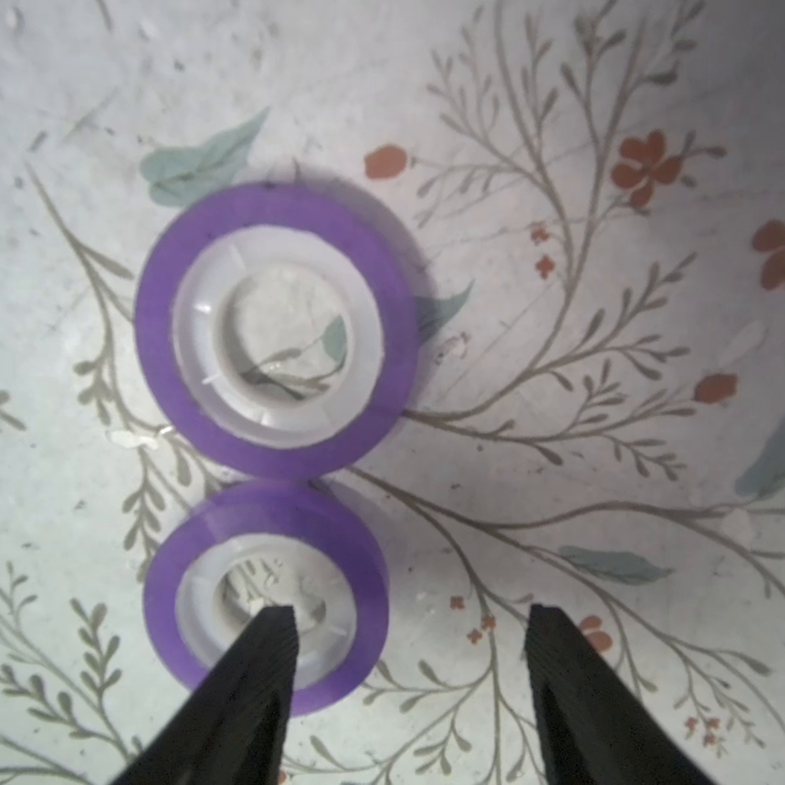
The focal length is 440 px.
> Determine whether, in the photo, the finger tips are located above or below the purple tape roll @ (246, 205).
below
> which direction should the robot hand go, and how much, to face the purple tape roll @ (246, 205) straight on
left 1.2 inches / up 3.1 inches
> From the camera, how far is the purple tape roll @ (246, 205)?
3.1 inches
